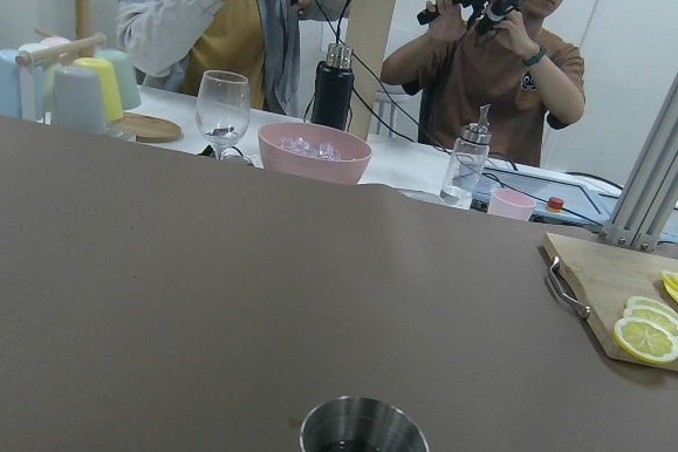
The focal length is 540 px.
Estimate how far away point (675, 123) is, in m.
0.663
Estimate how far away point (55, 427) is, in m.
0.316
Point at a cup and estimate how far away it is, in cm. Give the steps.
Location: (509, 203)
Edge pixels: (489, 199), (533, 208)
Span in the image = sqrt((533 - 489)^2 + (208 - 199)^2) = 45 px
Physical span ≈ 7.1 cm
Distance = focal length * physical span / span in the image = 540 * 7.1 / 45 = 85.2 cm
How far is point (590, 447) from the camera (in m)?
0.392
